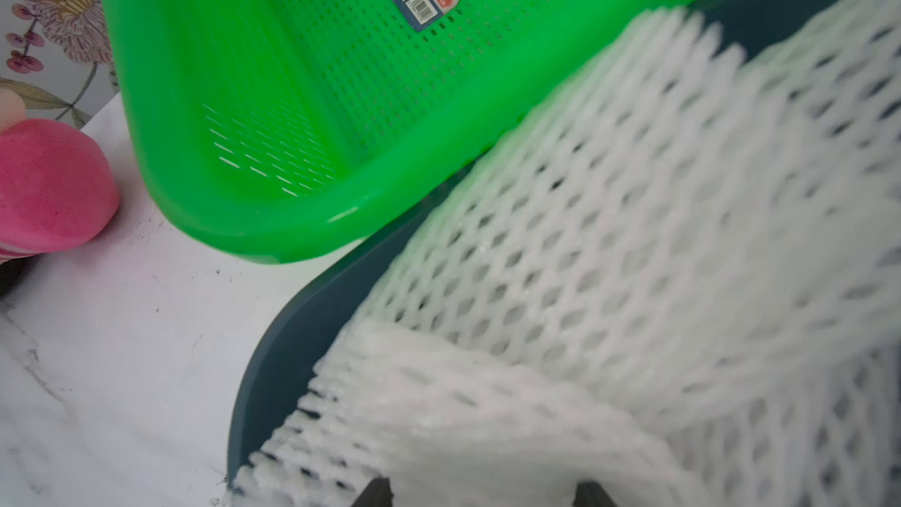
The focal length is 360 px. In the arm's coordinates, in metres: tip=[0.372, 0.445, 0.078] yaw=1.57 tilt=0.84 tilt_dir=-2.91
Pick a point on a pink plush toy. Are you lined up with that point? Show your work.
Pink plush toy: pixel (63, 172)
Going straight down, the gripper lands at: (519, 483)
Error right in the image ≈ -0.292 m
Error up in the image ≈ 0.168 m
Image right, in the arm's axes = (cos(yaw), sin(yaw)) = (cos(1.57), sin(1.57)) = (0.001, 1.000)
Image up, in the arm's axes = (-sin(yaw), cos(yaw)) = (-1.000, 0.001)
Move = error right × image right + error up × image up = -0.292 × (0.001, 1.000) + 0.168 × (-1.000, 0.001) = (-0.168, -0.292) m
Target = tip + move = (0.372, 0.445) + (-0.168, -0.292) = (0.204, 0.153) m
Length of the move = √((-0.168)² + (-0.292)²) = 0.337 m
Lined up (within 0.02 m)? 0.337 ≥ 0.02, so no
